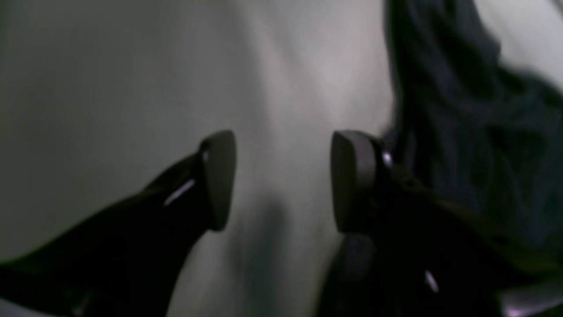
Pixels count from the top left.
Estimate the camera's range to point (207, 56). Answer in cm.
16.9 cm
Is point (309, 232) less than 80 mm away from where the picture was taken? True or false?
False
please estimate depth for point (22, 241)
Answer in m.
0.125 m
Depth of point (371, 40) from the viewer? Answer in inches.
8.1 in
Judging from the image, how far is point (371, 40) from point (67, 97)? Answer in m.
0.226 m
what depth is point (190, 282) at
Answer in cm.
14.0 cm
